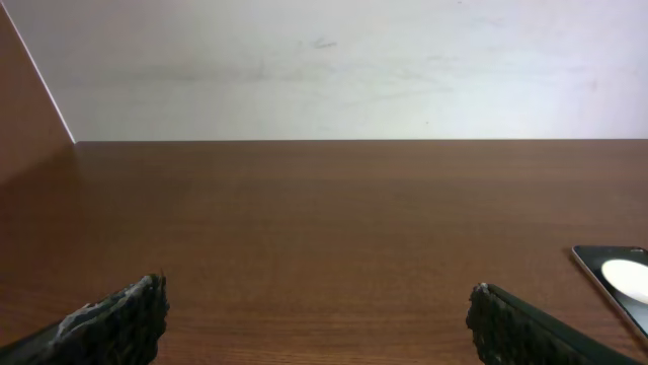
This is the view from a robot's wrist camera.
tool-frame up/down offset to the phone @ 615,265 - Down: 143 mm.
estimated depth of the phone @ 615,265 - 323 mm.
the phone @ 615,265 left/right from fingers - Right: 289 mm.
